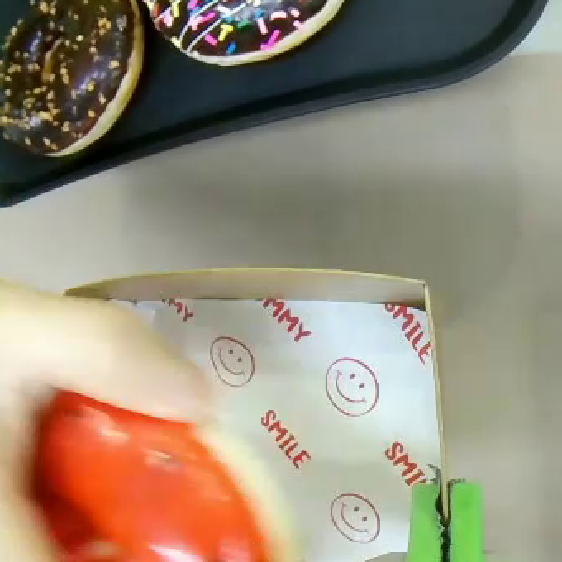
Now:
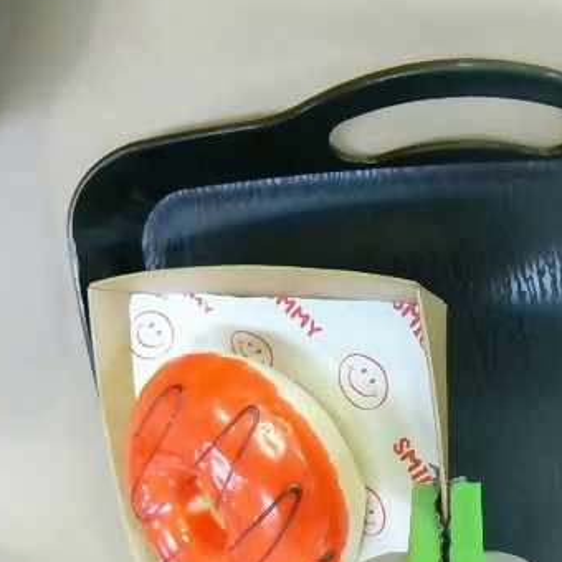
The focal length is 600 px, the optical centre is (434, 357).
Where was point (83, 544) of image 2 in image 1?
[496, 534]
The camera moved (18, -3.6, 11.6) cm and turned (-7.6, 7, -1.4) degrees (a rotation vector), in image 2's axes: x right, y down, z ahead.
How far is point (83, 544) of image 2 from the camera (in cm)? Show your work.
Match in image 1: (496, 534)
Lens distortion: too large to triangulate
Estimated depth ~ 27.3 cm
